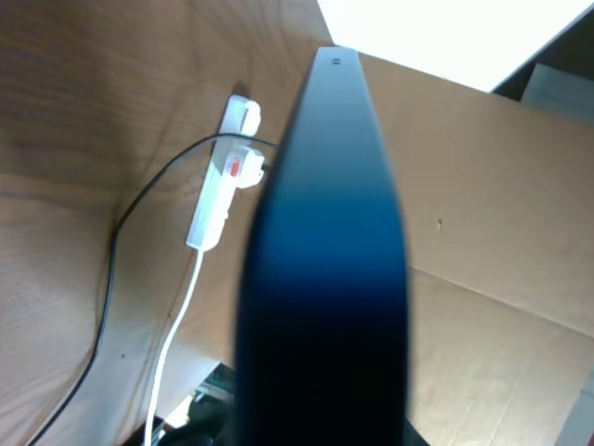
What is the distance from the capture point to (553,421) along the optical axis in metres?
0.838

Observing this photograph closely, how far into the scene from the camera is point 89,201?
33.6cm

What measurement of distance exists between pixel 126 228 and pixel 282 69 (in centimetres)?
38.0

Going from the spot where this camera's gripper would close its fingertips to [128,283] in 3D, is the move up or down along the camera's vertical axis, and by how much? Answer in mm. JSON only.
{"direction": "down", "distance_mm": 30}

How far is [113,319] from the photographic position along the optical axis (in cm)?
43.9

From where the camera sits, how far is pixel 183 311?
582mm

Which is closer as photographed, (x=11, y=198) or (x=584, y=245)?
(x=11, y=198)

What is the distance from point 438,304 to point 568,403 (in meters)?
0.349

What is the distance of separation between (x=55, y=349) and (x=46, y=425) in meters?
0.089

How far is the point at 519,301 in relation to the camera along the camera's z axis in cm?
83.3

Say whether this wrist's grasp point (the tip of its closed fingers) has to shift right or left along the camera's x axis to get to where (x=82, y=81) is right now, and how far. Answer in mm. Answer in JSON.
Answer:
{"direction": "left", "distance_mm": 152}

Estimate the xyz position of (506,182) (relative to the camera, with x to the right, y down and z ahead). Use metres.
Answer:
(0.444, -0.085, 0.818)

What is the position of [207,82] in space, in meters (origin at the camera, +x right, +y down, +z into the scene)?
(-0.096, -0.151, 0.440)

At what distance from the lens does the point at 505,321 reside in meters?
0.845

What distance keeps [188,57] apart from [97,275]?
22.2cm

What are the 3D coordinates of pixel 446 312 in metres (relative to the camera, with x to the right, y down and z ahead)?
(0.336, 0.202, 0.880)

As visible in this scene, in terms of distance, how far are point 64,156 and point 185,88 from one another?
0.493ft

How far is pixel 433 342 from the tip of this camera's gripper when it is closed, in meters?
0.887

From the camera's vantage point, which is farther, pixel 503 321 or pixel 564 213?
pixel 503 321

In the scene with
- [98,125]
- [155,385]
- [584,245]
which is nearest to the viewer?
[98,125]

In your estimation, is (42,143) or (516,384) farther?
(516,384)

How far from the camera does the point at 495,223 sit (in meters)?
0.832

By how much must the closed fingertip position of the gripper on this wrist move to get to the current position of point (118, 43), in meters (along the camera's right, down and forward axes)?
(-0.135, -0.164, 0.205)

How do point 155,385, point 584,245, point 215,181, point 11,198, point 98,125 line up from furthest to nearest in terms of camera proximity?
point 584,245
point 155,385
point 215,181
point 98,125
point 11,198

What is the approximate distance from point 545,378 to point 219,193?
0.805m

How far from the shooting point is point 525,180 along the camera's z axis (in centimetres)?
80.6

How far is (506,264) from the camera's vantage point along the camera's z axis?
0.833 meters
